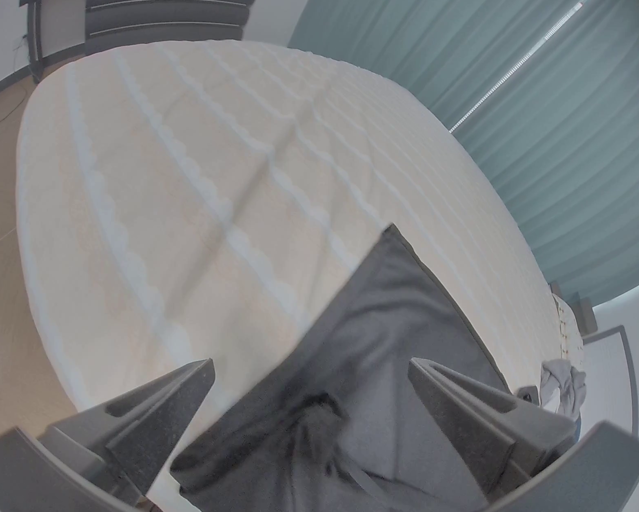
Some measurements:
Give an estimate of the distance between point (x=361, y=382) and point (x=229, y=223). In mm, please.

160 mm

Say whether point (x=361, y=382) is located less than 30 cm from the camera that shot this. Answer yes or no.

yes

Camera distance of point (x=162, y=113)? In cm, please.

17 cm

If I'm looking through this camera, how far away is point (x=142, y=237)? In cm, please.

12 cm

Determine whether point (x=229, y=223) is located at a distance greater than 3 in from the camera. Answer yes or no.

yes

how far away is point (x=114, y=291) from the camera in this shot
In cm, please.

10 cm

